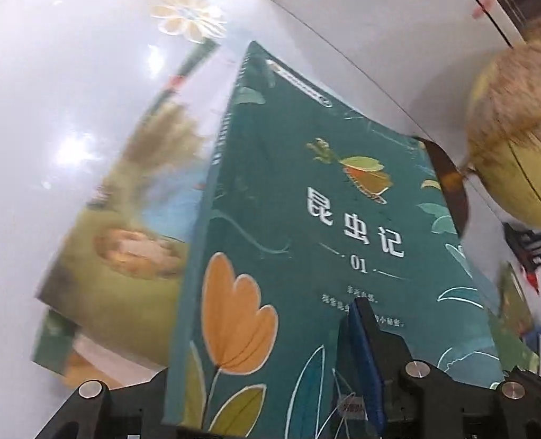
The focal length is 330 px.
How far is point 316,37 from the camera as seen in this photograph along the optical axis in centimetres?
32.9

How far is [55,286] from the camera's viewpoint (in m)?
0.103

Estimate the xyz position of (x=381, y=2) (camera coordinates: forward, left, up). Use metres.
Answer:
(0.277, -0.112, 0.233)

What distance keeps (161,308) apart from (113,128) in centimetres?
11.4

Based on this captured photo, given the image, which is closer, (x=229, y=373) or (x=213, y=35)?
(x=229, y=373)

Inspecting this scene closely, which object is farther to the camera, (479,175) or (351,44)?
(351,44)

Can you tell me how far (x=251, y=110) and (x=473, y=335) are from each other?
0.174 m

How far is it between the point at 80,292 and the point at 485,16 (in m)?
0.404

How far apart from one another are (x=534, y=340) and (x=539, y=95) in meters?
0.444

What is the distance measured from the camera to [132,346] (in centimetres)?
11.2

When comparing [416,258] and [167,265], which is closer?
[167,265]

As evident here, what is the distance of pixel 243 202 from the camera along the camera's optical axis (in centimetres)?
12.4

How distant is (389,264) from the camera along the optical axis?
154mm

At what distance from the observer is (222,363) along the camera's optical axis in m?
0.085

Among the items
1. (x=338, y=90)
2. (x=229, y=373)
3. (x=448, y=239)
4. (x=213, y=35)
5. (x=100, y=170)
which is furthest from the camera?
(x=338, y=90)

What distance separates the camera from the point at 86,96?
16.8 centimetres

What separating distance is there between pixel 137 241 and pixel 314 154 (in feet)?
0.318

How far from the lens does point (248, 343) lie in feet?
0.310

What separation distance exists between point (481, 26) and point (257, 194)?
1.064 feet

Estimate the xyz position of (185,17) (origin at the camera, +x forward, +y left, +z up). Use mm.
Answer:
(233, 76, 172)

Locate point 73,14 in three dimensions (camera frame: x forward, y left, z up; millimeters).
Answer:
(175, 153, 153)

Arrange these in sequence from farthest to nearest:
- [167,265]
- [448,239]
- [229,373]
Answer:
[448,239] > [167,265] > [229,373]

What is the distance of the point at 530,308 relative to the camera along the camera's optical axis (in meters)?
0.463
